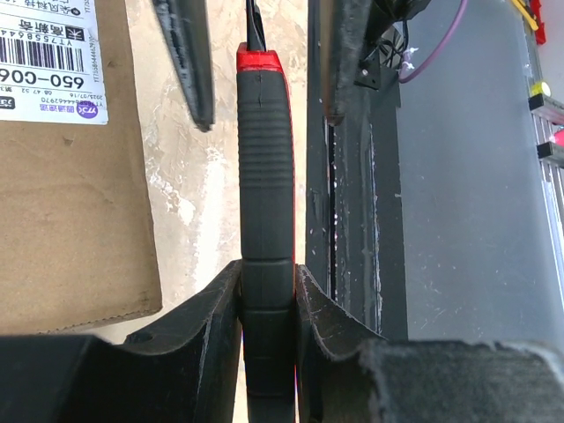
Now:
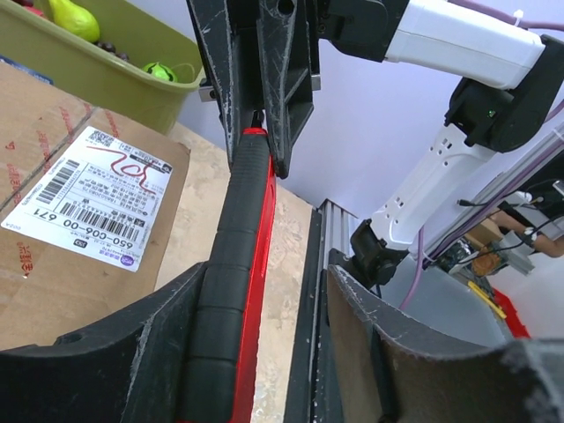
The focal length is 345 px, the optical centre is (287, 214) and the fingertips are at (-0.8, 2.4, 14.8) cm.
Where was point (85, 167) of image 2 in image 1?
out of view
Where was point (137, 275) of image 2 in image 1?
[111, 128]
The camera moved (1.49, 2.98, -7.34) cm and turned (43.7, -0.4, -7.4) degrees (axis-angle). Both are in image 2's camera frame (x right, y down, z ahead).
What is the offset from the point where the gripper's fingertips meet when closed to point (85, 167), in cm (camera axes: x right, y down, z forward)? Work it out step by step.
In image 1: out of view, so can't triangulate
Depth by eye ≈ 24.8 cm
Right of the camera ≈ -14.7 cm
Down from the camera ≈ -3.4 cm
From the fingertips = (right, down, depth) − fingertips = (-14.7, -3.4, 24.8) − (-0.8, 2.4, 14.8) = (-13.9, -5.8, 10.0) cm
Between the fingers? no
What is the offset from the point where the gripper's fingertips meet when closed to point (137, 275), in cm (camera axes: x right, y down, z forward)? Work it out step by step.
In image 1: (111, 128)
Lens distortion: small
Without the rotation = (111, 128) rotated by (-43.7, 0.4, 7.4) degrees = (94, 383)
Parallax in y = 383 − 275 = 108 px
Pixels from centre = 383 − 214 = 169 px
Depth = (focal length × move down − pixels from centre × move ahead) ÷ parallax = (345 × 2.98 − 169 × (-7.34)) ÷ 108 = (1028.1 − (-1240.46)) ÷ 108 = 2268.56 ÷ 108 = 21.0 cm
Right of the camera ≈ -9.3 cm
Down from the camera ≈ 3.7 cm
From the fingertips = (right, down, depth) − fingertips = (-9.3, 3.7, 21.0) − (-0.8, 2.4, 14.8) = (-8.5, 1.3, 6.2) cm
Between the fingers? no
